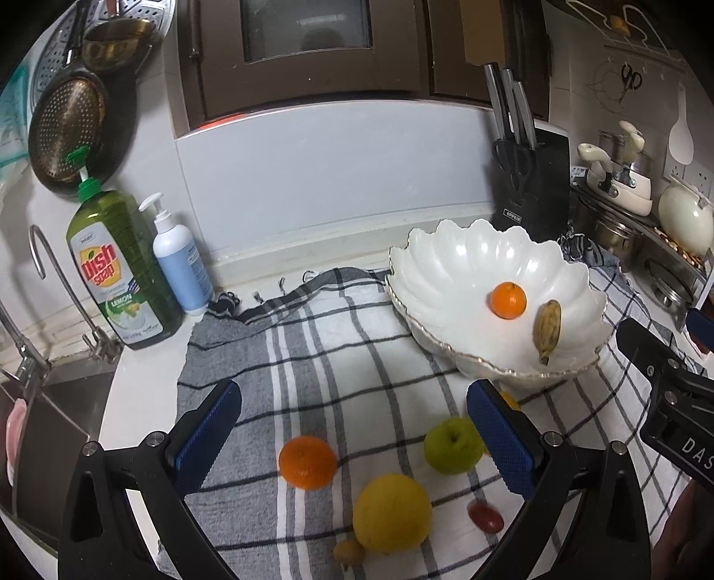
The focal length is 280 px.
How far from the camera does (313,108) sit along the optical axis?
0.302 m

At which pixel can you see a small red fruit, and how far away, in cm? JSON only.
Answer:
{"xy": [485, 520], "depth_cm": 13.9}

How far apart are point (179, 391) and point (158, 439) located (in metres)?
0.246

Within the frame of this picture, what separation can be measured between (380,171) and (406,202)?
73 mm

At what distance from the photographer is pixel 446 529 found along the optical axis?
14.9 cm

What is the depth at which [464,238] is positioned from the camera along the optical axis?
0.380 m

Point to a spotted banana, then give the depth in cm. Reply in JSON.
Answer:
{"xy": [546, 329], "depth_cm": 25.5}

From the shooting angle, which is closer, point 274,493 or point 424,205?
point 274,493

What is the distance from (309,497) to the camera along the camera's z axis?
18.1 centimetres

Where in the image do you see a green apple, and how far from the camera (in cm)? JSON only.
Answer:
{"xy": [452, 445], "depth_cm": 17.2}

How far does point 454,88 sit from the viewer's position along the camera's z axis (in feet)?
1.213

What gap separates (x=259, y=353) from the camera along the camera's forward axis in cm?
30.4

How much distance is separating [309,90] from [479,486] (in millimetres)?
513

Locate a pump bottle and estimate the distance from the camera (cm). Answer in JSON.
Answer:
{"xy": [180, 263], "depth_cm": 30.8}

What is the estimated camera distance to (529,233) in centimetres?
38.6

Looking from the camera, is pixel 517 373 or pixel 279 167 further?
pixel 279 167

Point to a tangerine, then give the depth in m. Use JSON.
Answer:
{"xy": [508, 300], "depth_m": 0.288}

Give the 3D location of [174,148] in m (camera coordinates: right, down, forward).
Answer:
(-0.244, -0.211, 0.271)

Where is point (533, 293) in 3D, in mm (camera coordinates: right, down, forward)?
(257, -13, 333)

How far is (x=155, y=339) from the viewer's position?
0.320 meters

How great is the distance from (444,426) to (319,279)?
255mm

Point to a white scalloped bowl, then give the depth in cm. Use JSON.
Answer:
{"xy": [450, 263], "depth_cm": 37.7}

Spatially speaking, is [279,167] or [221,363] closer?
[221,363]
